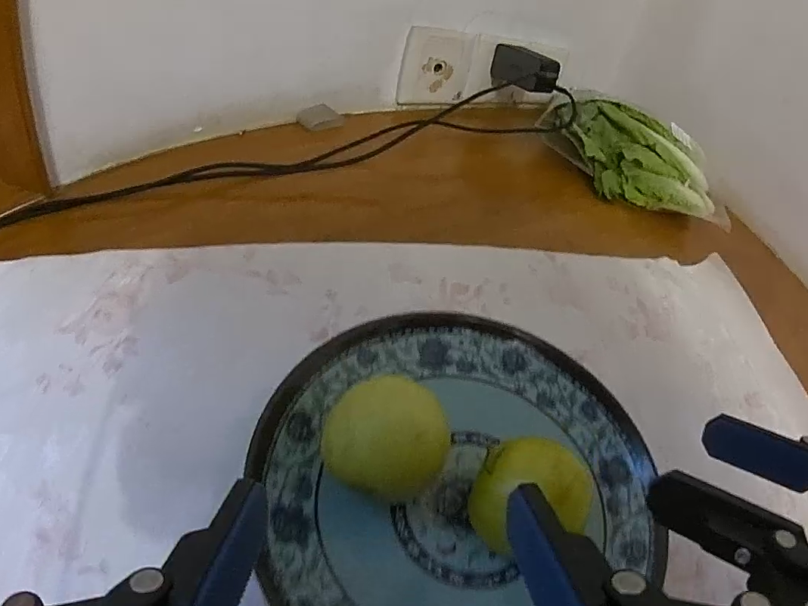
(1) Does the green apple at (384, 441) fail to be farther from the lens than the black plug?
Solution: yes
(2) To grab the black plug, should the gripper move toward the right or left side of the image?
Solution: right
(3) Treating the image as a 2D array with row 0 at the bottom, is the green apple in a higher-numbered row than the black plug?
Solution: no
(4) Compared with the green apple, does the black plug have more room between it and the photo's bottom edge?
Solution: yes
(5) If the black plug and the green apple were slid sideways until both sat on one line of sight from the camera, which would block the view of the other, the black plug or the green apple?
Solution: the green apple
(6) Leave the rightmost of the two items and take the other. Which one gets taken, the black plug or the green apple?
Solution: the green apple
